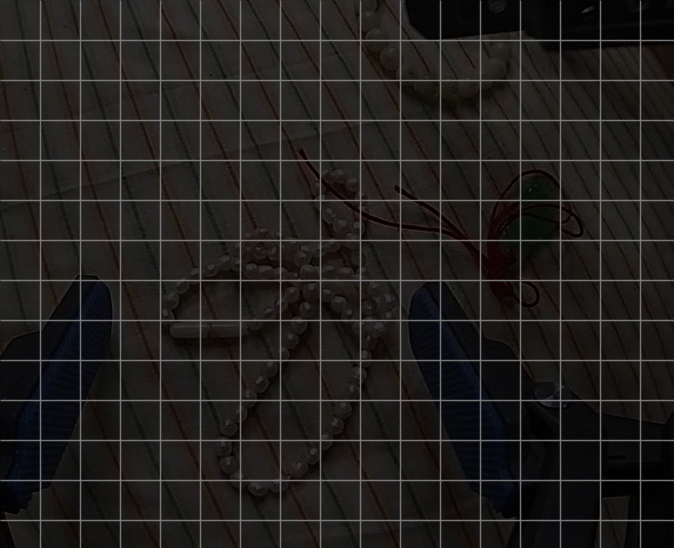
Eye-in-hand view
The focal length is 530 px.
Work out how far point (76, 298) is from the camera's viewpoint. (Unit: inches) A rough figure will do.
~4 in.
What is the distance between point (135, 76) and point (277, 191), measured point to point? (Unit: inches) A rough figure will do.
~2 in.
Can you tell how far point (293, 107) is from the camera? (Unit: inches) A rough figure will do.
~6 in.
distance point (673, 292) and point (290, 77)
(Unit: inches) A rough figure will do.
~6 in.
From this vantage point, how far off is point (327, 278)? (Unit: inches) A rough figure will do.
~6 in.
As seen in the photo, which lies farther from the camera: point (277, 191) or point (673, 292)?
Point (673, 292).
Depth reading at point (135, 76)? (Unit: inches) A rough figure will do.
~6 in.
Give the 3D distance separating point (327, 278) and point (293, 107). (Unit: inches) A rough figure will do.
~2 in.
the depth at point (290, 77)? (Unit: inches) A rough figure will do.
~6 in.
